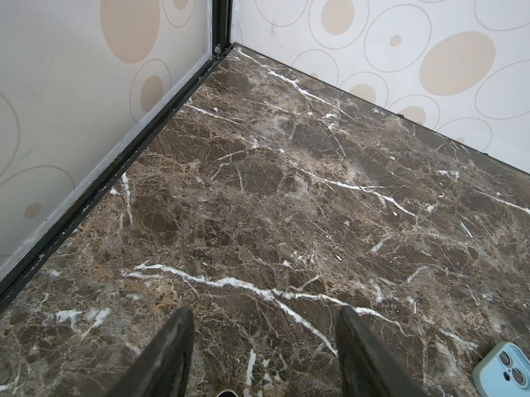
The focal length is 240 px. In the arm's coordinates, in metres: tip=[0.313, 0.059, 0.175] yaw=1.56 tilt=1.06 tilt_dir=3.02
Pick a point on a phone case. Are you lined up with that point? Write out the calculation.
Phone case: pixel (506, 375)
Going straight down, the gripper lands at: (228, 342)
Error right in the image ≈ 0.314 m
Error up in the image ≈ -0.032 m
Image right, in the arm's axes = (cos(yaw), sin(yaw)) = (cos(1.56), sin(1.56)) = (0.011, 1.000)
Image up, in the arm's axes = (-sin(yaw), cos(yaw)) = (-1.000, 0.011)
Move = error right × image right + error up × image up = 0.314 × (0.011, 1.000) + (-0.032) × (-1.000, 0.011) = (0.035, 0.314) m
Goal = tip + move = (0.313, 0.059) + (0.035, 0.314) = (0.348, 0.373) m
Distance to move = √(0.035² + 0.314²) = 0.316 m
Lined up (within 0.02 m)? 0.316 ≥ 0.02, so no
